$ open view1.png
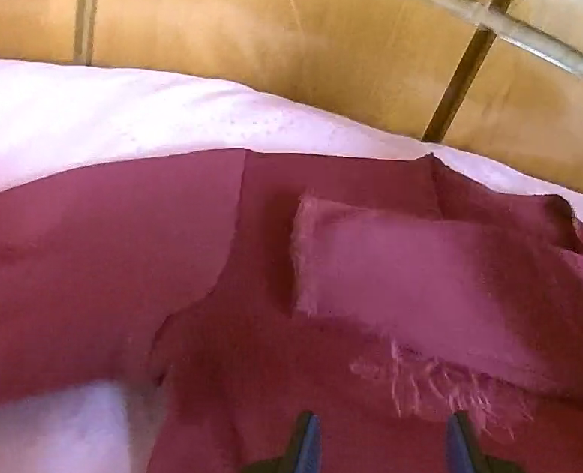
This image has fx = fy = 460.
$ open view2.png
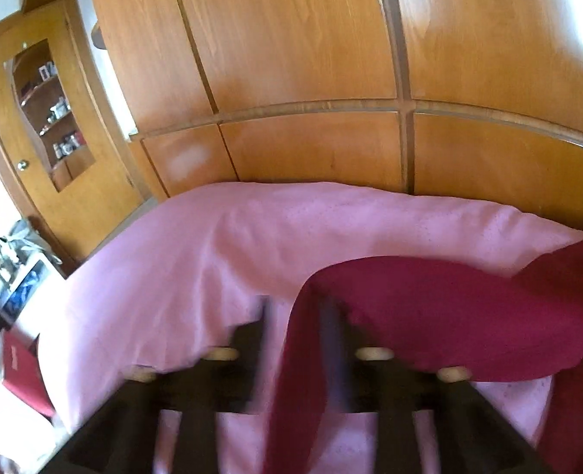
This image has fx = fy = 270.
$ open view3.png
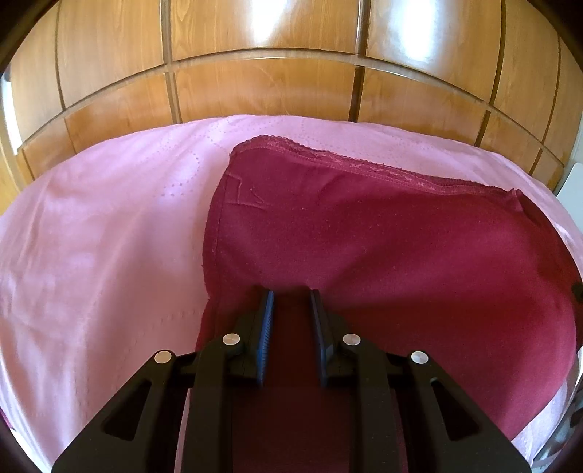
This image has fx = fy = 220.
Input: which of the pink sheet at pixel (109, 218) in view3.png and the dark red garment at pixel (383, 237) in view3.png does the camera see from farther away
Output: pink sheet
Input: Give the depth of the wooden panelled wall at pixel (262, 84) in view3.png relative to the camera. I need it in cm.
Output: 36.4
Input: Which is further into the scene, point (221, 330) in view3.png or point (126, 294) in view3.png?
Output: point (126, 294) in view3.png
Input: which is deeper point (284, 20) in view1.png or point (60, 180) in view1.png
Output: point (284, 20) in view1.png
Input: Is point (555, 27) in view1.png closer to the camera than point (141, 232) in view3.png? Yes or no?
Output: no
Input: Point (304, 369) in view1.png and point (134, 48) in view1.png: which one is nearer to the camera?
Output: point (304, 369) in view1.png
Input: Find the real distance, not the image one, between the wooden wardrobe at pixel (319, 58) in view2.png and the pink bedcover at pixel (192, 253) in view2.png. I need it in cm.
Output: 32.2
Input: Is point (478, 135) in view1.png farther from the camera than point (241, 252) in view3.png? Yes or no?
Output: yes
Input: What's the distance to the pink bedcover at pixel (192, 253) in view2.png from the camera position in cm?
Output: 34.9
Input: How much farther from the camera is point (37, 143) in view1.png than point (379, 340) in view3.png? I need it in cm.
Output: 17.9
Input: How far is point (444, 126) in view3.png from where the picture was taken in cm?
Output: 39.9
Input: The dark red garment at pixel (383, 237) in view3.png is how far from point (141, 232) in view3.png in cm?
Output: 20.5
